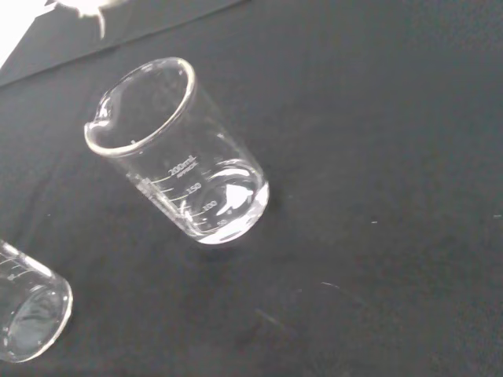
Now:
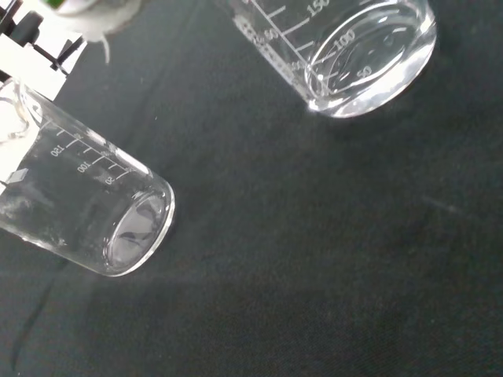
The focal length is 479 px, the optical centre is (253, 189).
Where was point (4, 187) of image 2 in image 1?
out of view
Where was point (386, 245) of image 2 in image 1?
[233, 342]
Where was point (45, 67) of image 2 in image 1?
out of view
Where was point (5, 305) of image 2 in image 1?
out of view
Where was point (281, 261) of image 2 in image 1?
[163, 352]
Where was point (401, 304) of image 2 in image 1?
out of view
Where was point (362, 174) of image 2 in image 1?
[220, 289]
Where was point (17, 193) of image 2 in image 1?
out of view
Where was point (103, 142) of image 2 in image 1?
[15, 253]
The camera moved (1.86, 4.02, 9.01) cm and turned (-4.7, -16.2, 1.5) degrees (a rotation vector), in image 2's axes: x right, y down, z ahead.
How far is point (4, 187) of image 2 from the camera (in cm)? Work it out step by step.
Match in image 1: out of view, so can't triangulate
Estimated depth ≈ 20.6 cm
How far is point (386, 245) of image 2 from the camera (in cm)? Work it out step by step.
Match in image 1: (233, 342)
Lens distortion: small
With the camera's turn undone = (233, 342) rotated by (4.7, 16.2, -1.5) degrees = (373, 302)
Parallax in y = 302 − 245 = 57 px
Pixels from centre = 302 − 189 = 113 px
Depth = (focal length × move down − pixels from centre × move ahead) / parallax = (479 × 4.02 − 113 × 9.01) / 57 = (1925.58 − 1018.13) / 57 = 907.45 / 57 = 15.9 cm
